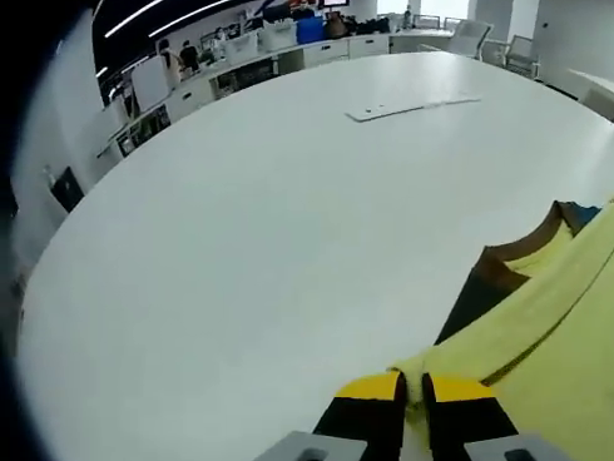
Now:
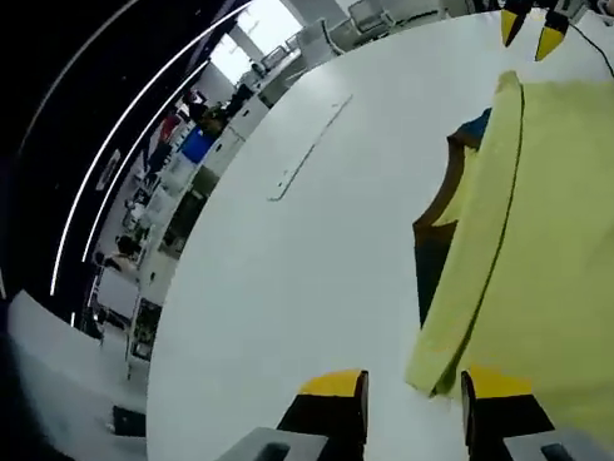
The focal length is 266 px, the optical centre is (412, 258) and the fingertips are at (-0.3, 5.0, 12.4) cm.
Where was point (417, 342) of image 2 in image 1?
[428, 353]
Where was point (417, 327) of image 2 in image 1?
[430, 342]
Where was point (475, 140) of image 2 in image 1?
[575, 223]
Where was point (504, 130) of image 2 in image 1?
[601, 238]
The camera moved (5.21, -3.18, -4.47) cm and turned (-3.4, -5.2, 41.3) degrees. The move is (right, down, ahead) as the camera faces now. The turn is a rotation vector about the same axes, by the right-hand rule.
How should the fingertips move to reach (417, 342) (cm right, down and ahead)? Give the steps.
Match in image 1: (428, 353)
Lens distortion: small
Corrected for the turn = (428, 353) rotated by (3.4, 5.2, -41.3) degrees = (504, 296)
Disparity in x = 504 − 417 = 87 px
Pixels from centre = 504 − 412 = 92 px
Depth = (focal length × move right − pixels from centre × move ahead) ÷ disparity = (266 × 5.21 − 92 × (-4.47)) ÷ 87 = (1385.86 − (-411.24)) ÷ 87 = 1797.1 ÷ 87 = 20.7 cm
Right of the camera ≈ 0.4 cm
Down from the camera ≈ 6.8 cm
From the fingertips = (right, down, depth) − fingertips = (0.4, 6.8, 20.7) − (-0.3, 5.0, 12.4) = (0.7, 1.8, 8.3) cm
Between the fingers? no
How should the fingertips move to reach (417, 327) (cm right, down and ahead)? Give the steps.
Match in image 1: (430, 342)
Lens distortion: small
Corrected for the turn = (430, 342) rotated by (3.4, 5.2, -41.3) degrees = (498, 287)
Disparity in x = 498 − 417 = 81 px
Pixels from centre = 498 − 412 = 86 px
Depth = (focal length × move right − pixels from centre × move ahead) ÷ disparity = (266 × 5.21 − 86 × (-4.47)) ÷ 81 = (1385.86 − (-384.42)) ÷ 81 = 1770.28 ÷ 81 = 21.9 cm
Right of the camera = (x − centre x) × depth ÷ focal length = (417 − 412) × 21.9 ÷ 266 = 0.4 cm
Down from the camera = (y − centre y) × depth ÷ focal length = (327 − 258) × 21.9 ÷ 266 = 5.7 cm
From the fingertips = (right, down, depth) − fingertips = (0.4, 5.7, 21.9) − (-0.3, 5.0, 12.4) = (0.7, 0.7, 9.5) cm
Between the fingers? no
